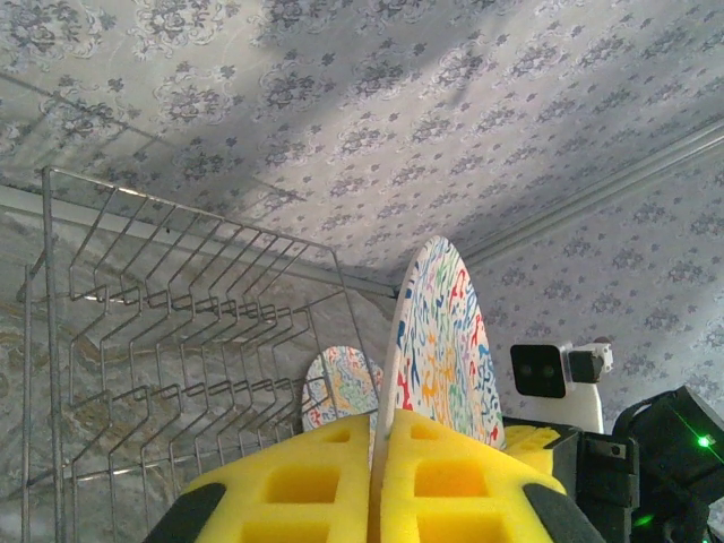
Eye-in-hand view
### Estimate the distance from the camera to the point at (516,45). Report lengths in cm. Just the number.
44.2

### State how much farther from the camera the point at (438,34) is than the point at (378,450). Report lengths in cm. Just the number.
32.7

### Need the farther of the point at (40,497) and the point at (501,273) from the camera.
point at (501,273)

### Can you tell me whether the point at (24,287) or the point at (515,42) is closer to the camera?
point at (24,287)

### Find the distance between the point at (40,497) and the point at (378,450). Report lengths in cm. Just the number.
36.0

